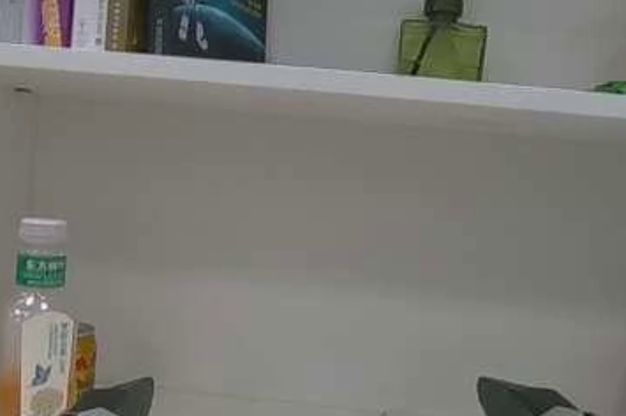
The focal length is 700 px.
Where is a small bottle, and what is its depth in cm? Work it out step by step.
Pixel: (441, 46)
Endpoints: (401, 32), (486, 40)
Span in the image = sqrt((486 - 401)**2 + (40 - 32)**2) = 85 px
Real span ~ 8.5 cm
Depth = focal length * real span / span in the image = 700 * 8.5 / 85 = 70.0 cm
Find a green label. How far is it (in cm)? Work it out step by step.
Pixel: (37, 270)
Endpoints: (16, 270), (65, 273)
Span in the image = sqrt((65 - 16)**2 + (273 - 270)**2) = 49 px
Real span ~ 4.0 cm
Depth = focal length * real span / span in the image = 700 * 4.0 / 49 = 57.1 cm
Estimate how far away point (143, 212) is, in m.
0.781
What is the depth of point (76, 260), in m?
0.790
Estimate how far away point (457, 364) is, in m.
0.776
